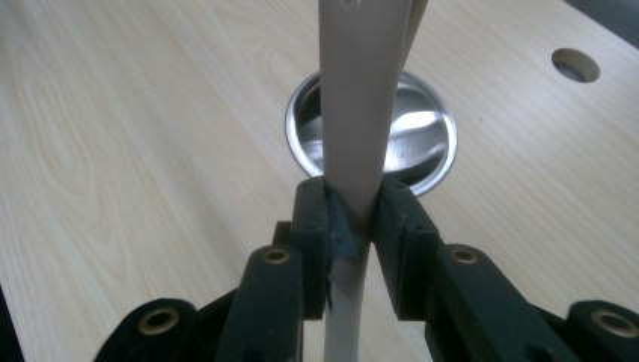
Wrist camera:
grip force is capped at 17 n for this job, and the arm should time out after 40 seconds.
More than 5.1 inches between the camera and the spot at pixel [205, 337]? Nope.
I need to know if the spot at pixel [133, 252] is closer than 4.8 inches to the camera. Nope.
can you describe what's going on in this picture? a black gripper is holding a long pale strip upright in front of the camera. behind the strip there's a shiny round metal dish, and there's a round hole off to the right.
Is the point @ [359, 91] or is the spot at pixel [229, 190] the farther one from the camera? The spot at pixel [229, 190].
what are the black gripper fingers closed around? they're closed around a long, pale, flat strip.
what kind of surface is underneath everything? it's a light surface with a wood grain look.
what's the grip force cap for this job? the grip force is capped at 17 n.
